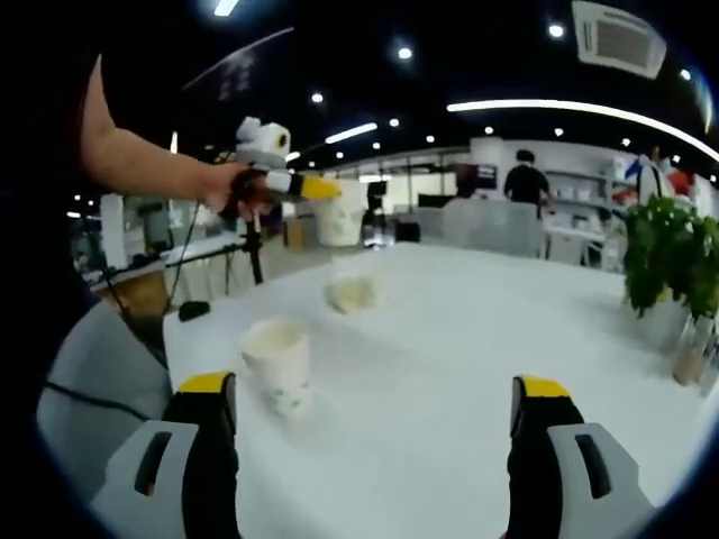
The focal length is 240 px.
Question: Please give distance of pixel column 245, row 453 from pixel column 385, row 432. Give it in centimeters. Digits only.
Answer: 15.4

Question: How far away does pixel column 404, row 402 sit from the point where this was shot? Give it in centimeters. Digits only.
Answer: 25.3

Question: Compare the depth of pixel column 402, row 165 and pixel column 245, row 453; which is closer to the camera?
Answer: pixel column 245, row 453

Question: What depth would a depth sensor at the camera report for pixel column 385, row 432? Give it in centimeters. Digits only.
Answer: 21.0

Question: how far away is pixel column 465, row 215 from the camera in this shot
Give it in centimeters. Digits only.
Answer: 112.0

